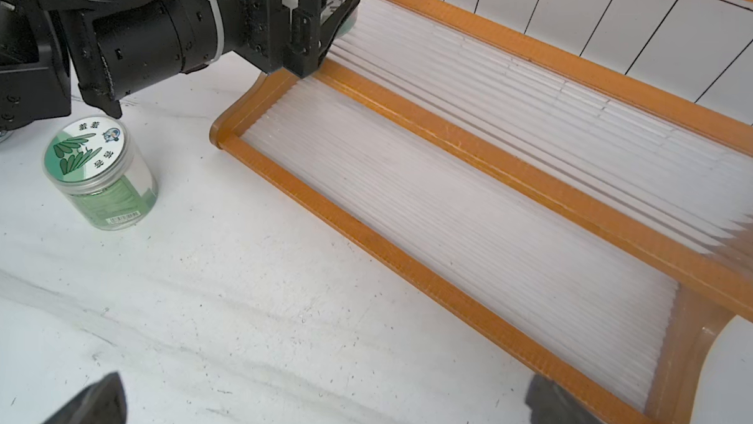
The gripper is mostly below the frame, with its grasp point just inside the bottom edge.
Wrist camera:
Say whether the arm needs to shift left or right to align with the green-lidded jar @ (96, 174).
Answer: left
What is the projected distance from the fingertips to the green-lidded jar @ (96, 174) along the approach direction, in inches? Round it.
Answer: 11
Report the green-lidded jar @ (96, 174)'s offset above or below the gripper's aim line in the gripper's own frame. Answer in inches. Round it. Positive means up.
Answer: -4
